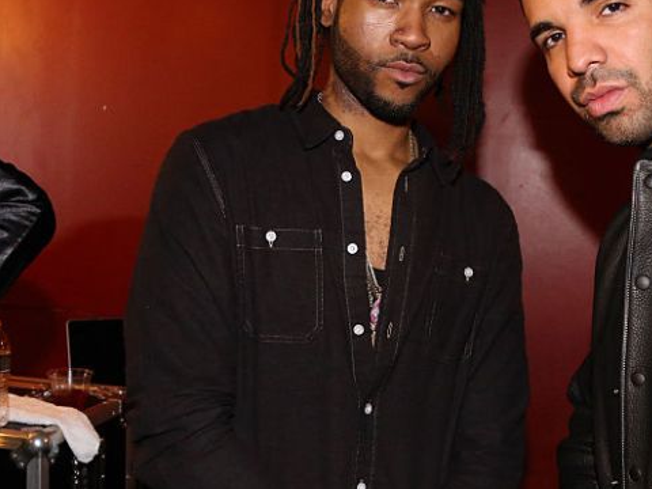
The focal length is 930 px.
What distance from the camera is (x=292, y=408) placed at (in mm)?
1725

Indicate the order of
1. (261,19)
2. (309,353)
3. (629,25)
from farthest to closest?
(261,19)
(309,353)
(629,25)

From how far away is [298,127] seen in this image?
1887 mm

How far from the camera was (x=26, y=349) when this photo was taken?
491 cm

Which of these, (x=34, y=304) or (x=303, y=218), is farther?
(x=34, y=304)

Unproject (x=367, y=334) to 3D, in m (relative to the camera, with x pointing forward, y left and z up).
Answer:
(1.76, -0.08, -0.17)

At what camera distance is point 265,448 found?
1722mm

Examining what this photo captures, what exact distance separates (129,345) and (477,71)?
1.02 meters

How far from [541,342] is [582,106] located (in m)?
2.77

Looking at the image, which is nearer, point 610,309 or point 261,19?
point 610,309

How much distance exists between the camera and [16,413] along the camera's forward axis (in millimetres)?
3095

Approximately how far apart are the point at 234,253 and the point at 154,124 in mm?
3024

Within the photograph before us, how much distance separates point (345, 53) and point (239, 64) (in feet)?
8.68

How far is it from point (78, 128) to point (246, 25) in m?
1.02

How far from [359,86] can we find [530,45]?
2.39 metres

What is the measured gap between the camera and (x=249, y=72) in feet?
14.6

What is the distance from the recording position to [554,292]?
13.4 feet

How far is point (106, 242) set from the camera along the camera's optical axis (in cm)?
472

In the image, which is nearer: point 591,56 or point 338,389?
point 591,56

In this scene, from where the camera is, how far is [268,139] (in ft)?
6.08

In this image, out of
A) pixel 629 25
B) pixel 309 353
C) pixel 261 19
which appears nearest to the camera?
pixel 629 25

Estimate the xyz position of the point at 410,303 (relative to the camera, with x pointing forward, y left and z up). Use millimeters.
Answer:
(1802, -165, -114)

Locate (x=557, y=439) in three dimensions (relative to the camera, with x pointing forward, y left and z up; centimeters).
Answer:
(405, -103, -87)
